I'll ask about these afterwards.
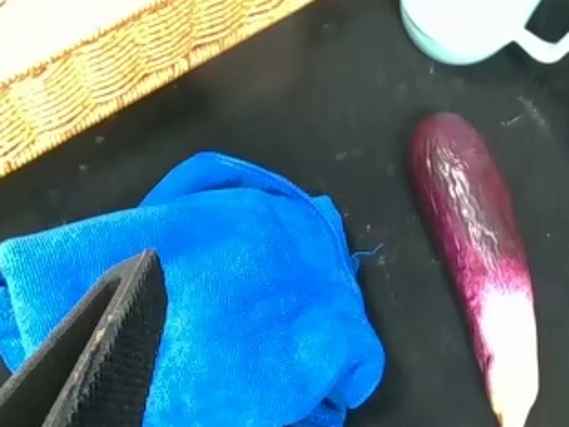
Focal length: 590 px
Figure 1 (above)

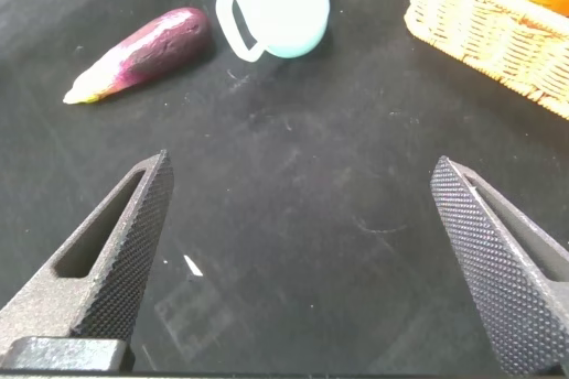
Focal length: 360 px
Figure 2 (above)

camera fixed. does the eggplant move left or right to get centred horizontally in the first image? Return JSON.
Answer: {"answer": "left"}
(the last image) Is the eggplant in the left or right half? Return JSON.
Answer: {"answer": "left"}
